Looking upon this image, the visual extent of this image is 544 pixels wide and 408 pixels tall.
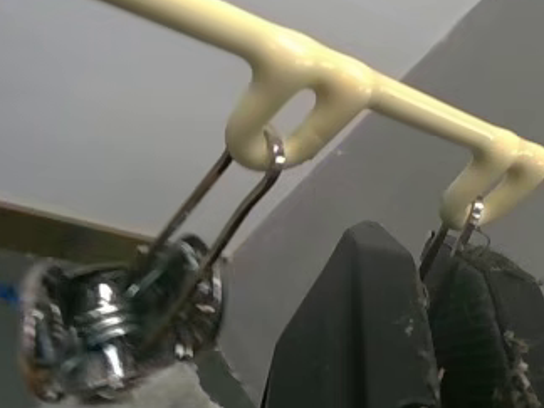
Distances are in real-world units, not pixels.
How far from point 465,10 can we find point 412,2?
87 millimetres

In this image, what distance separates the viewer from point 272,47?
87mm

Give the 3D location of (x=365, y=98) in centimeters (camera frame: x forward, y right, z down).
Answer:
(9.3, 1.3, -1.5)

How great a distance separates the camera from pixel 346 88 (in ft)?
0.301

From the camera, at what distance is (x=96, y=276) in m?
0.149

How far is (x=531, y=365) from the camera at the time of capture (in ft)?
0.215

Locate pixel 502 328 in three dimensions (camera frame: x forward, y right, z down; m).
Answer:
(0.071, 0.025, 0.014)

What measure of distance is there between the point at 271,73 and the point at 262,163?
17 millimetres

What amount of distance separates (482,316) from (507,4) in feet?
2.748

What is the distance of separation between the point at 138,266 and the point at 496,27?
795mm

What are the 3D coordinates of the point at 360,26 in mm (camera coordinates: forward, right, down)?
(822, 110, -222)

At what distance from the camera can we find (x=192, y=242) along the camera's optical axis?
14.1cm

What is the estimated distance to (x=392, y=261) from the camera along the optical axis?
7.9 cm

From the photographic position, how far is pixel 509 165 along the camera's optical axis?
0.105m

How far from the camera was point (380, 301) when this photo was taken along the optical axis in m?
0.071

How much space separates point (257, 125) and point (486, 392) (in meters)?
0.049

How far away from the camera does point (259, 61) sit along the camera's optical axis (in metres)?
0.088
